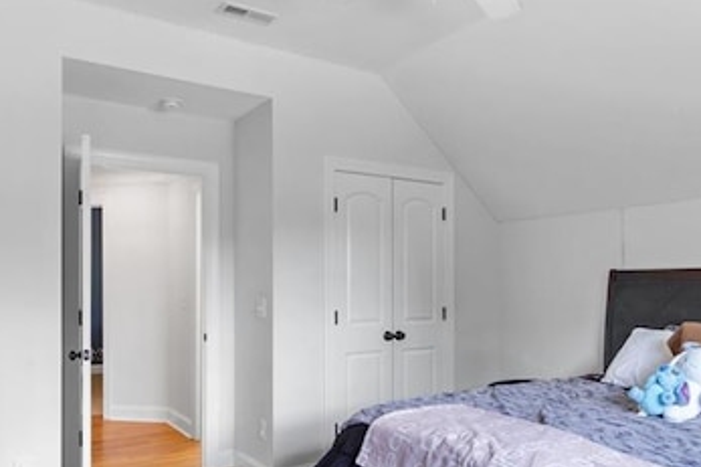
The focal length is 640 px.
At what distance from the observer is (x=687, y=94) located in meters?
3.05

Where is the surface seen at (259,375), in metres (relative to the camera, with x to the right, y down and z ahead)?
(-0.57, 0.92, 4.14)

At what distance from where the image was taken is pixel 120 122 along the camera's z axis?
4.28 m

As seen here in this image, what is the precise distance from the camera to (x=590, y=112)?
3.53 m

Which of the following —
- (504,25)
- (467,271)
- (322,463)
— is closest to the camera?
(322,463)

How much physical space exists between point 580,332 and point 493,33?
2086 mm

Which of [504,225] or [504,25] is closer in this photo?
[504,25]

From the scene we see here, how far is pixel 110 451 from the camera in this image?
4.91 metres

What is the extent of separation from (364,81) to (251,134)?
2.72ft

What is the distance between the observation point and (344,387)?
13.8ft

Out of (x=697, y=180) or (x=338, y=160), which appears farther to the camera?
(x=338, y=160)

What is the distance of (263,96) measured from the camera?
4.06 m

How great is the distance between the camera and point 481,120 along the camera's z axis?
4.14m

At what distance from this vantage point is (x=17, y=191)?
3.36 metres

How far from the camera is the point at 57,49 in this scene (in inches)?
138

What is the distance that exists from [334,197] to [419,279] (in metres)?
0.89

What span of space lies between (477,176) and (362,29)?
4.84ft

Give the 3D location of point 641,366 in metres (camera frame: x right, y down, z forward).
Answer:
(1.55, 0.71, 3.20)

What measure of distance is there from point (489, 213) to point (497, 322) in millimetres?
868

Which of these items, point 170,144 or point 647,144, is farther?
point 170,144

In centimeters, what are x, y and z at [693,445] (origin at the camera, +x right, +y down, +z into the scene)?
(119, 73, 204)

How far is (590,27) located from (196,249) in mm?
3137

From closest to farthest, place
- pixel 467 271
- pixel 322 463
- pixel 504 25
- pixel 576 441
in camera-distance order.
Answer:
pixel 576 441 < pixel 322 463 < pixel 504 25 < pixel 467 271
